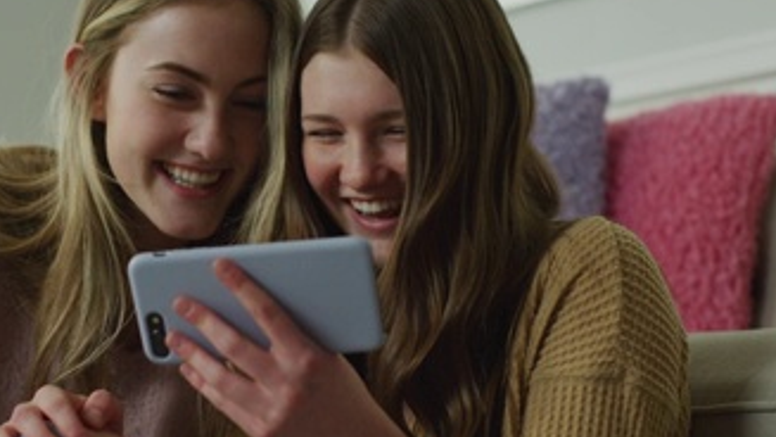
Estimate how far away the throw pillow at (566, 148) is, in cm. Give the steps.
Endpoints: (572, 78), (568, 220)
Physical size ≈ 18.5 cm
Apparent size = √((572 - 568)² + (220 - 78)²) = 142 px
Focal length ≈ 1570 px
Distance = focal length × physical size / apparent size = 1570 × 18.5 / 142 = 204.5 cm
